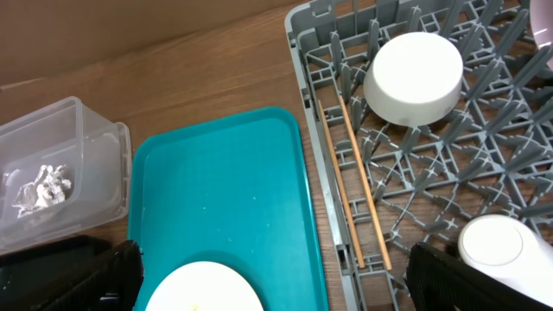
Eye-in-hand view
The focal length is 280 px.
> which one closer to camera, point column 28, row 243 or point column 178, row 264?
point column 178, row 264
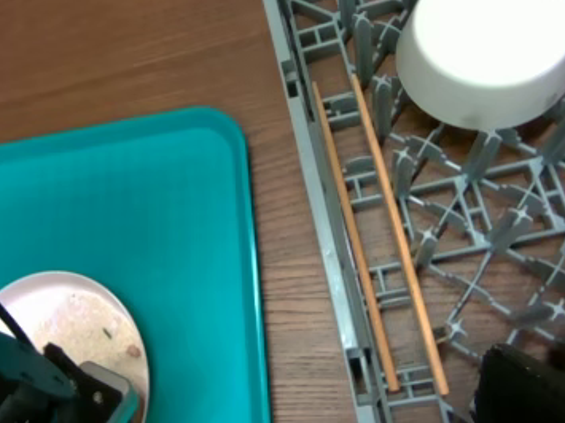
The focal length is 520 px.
> which one closer to camera, point column 510, row 229 or point column 252, row 148?
point column 510, row 229
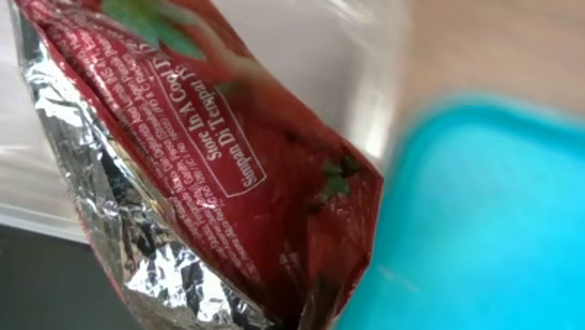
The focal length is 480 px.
> which one closer to camera, point column 502, row 231 or point column 285, row 324?
point column 285, row 324
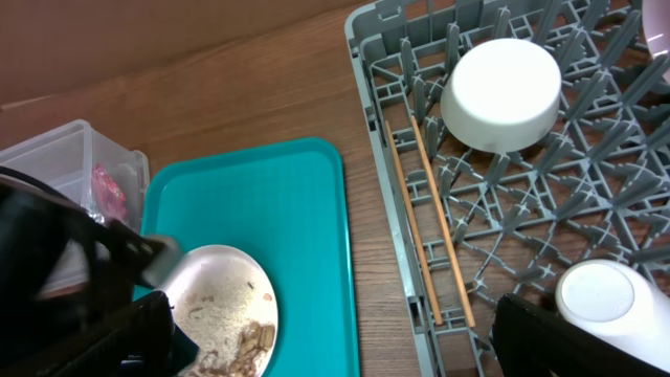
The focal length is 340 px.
> which one closer to camera, point column 483, row 161 or point column 81, row 28?
point column 483, row 161
